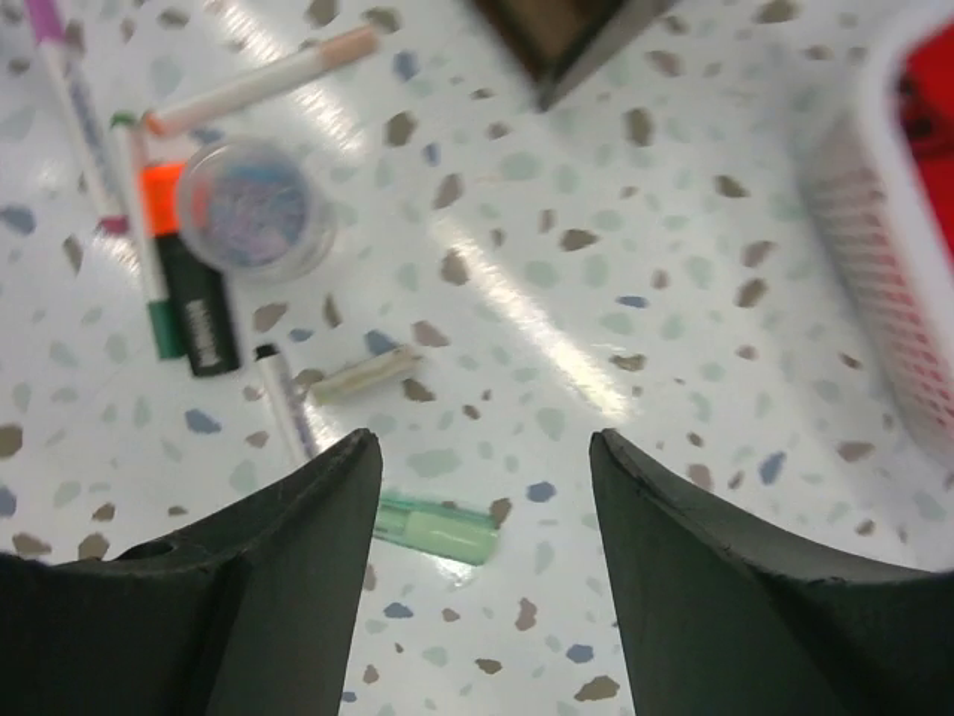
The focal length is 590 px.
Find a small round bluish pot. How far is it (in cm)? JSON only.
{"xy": [246, 209], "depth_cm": 26.9}
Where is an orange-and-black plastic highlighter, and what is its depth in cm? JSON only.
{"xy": [184, 269], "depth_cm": 28.7}
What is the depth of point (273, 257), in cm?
27.5
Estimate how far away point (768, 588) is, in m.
0.054
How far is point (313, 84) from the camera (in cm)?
30.1
